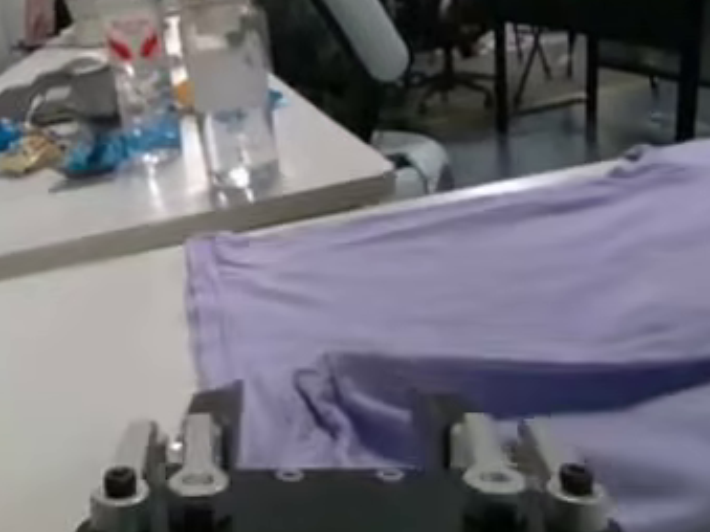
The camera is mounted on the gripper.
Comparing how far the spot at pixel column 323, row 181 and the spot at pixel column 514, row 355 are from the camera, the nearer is the spot at pixel column 514, row 355.
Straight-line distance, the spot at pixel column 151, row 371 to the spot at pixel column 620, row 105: 3.174 m.
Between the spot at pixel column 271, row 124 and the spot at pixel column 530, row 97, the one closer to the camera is the spot at pixel column 271, row 124.
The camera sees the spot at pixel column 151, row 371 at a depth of 0.349 m.
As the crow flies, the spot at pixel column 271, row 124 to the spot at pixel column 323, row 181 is 0.070 m.
